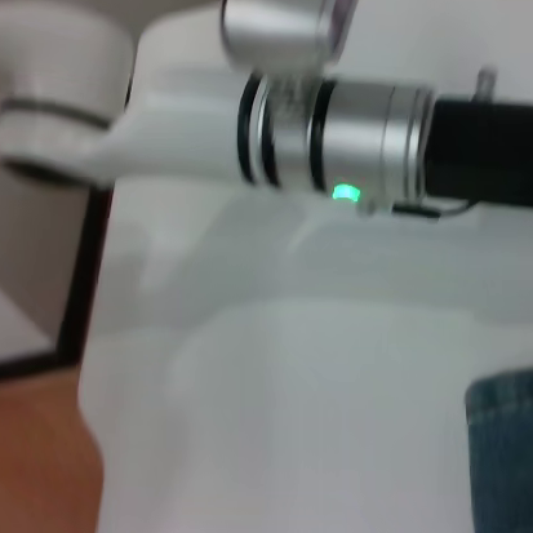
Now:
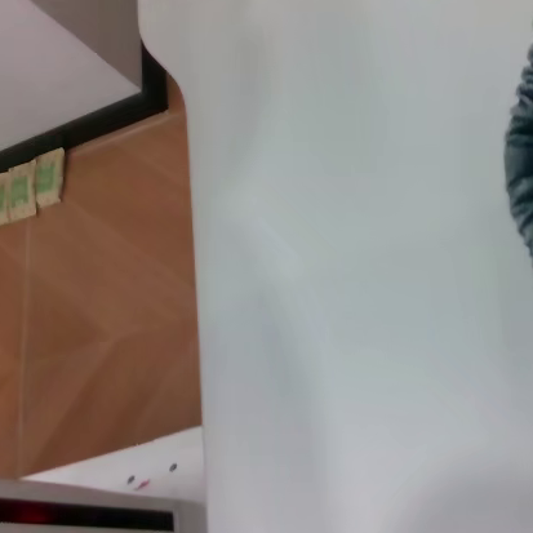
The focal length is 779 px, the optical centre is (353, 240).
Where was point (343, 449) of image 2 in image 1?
out of view
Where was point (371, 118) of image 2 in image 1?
[272, 527]
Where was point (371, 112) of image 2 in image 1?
[273, 522]
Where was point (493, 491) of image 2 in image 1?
out of view
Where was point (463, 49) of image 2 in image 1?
[358, 478]
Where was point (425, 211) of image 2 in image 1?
out of view
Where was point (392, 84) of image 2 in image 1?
[295, 498]
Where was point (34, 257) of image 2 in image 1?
out of view
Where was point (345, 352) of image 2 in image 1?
out of view
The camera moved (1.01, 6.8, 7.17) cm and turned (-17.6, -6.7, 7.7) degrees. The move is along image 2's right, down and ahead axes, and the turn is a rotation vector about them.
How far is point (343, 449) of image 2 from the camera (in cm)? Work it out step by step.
Match in image 1: out of view, so can't triangulate
Estimated depth ≈ 27.8 cm
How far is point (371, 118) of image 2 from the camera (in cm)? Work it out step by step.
Match in image 1: (272, 527)
Lens distortion: small
Without the rotation = (272, 527) rotated by (17.6, 6.7, -7.7) degrees = (387, 277)
Shift in y = 277 - 118 = 159 px
Pixels from centre = 277 - 240 = 37 px
Depth = (focal length * move down - pixels from centre * move ahead) / shift = (779 * 6.8 - 37 * 7.17) / 159 = (5297.2 - 265.29) / 159 = 5031.91 / 159 = 31.6 cm
